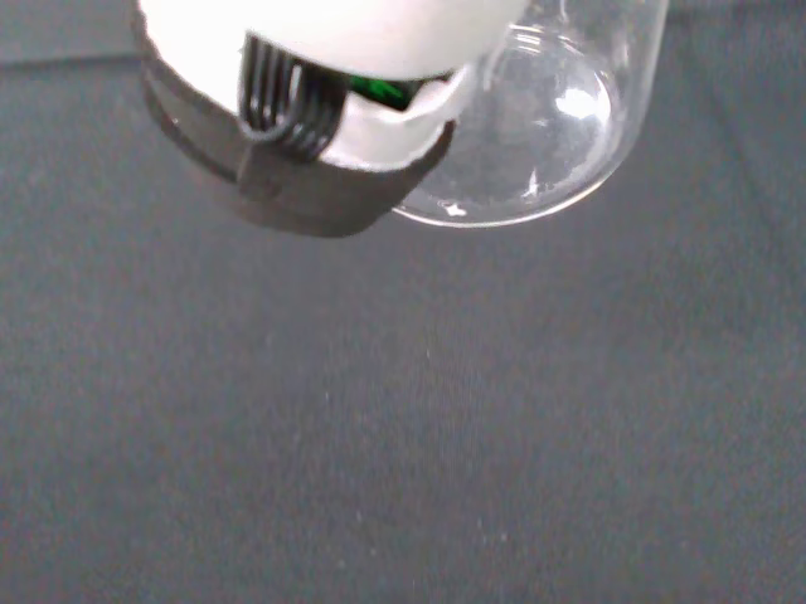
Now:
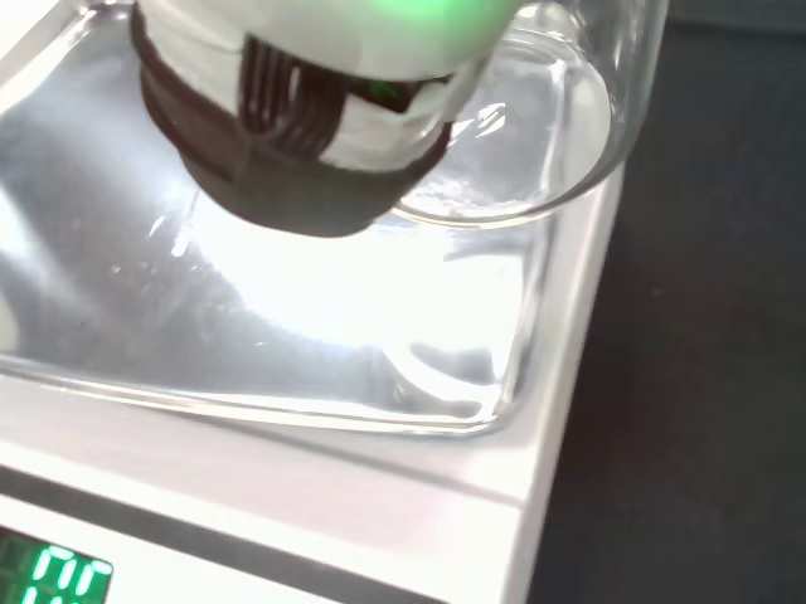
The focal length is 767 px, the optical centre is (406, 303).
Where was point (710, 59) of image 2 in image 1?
out of view
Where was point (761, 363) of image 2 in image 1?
out of view
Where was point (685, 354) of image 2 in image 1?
out of view
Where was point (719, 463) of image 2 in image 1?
out of view
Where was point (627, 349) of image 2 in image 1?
out of view
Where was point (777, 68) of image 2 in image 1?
out of view
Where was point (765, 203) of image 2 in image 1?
out of view
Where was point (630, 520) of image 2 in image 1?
out of view
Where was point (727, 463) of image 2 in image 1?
out of view
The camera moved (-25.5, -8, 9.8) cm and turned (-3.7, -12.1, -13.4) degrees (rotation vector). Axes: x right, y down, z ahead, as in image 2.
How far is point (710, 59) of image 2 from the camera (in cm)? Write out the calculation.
Match in image 1: out of view, so can't triangulate
Depth by eye ≈ 33.2 cm
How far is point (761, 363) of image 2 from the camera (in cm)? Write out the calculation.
Match in image 1: out of view, so can't triangulate
Depth by eye ≈ 23.4 cm
